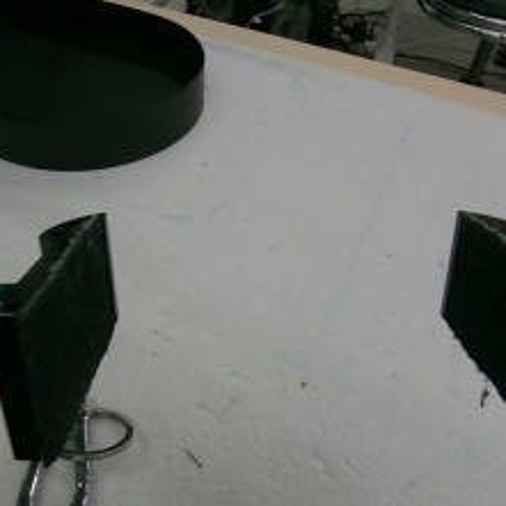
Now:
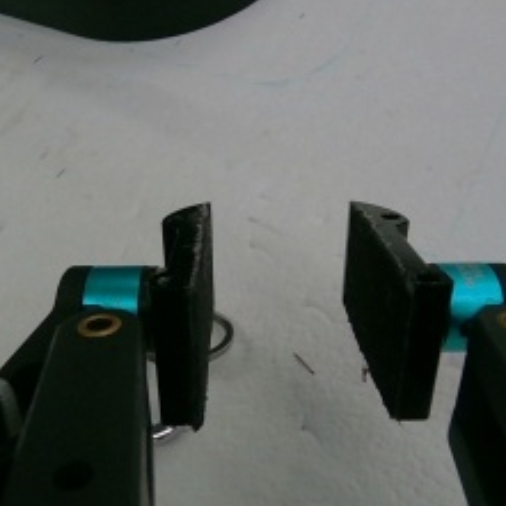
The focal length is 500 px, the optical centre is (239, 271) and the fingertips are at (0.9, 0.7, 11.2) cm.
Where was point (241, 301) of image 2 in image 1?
[142, 403]
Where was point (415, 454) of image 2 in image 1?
out of view
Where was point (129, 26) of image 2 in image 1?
[54, 156]
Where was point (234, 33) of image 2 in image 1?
[148, 172]
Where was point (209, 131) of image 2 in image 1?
[121, 254]
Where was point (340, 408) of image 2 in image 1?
[223, 498]
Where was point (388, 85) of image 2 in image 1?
[271, 226]
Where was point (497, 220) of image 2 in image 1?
[351, 339]
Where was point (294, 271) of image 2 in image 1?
[188, 377]
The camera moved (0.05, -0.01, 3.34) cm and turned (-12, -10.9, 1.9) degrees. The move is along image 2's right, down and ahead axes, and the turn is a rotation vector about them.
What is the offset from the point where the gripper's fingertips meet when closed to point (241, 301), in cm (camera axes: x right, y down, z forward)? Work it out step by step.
Same point in image 1: (142, 403)
Lens distortion: small
With the camera's turn undone = (142, 403) rotated by (12, 10.9, -1.9) degrees = (243, 295)
Parallax in y = 295 − 301 = -6 px, too small to triangulate
Depth ≈ 16.5 cm
Right of the camera = (x − centre x) × depth / focal length = (241 − 239) × 16.5 / 500 = 0.1 cm
Down from the camera = (y − centre y) × depth / focal length = (301 − 271) × 16.5 / 500 = 1.0 cm
From the fingertips = (right, down, depth) − fingertips = (0.1, 1.0, 16.5) − (0.9, 0.7, 11.2) = (-0.8, 0.3, 5.3) cm
Is that point where the fingertips would close? no
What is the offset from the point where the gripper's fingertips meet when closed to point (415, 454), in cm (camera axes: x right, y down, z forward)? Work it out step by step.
Same point in image 1: out of view, so can't triangulate
Depth ≈ 13.5 cm
Right of the camera = (x − centre x) × depth / focal length = (415 − 239) × 13.5 / 500 = 4.8 cm
Down from the camera = (y − centre y) × depth / focal length = (454 − 271) × 13.5 / 500 = 4.9 cm
From the fingertips = (right, down, depth) − fingertips = (4.8, 4.9, 13.5) − (0.9, 0.7, 11.2) = (3.9, 4.2, 2.3) cm
Is that point where the fingertips would close? no
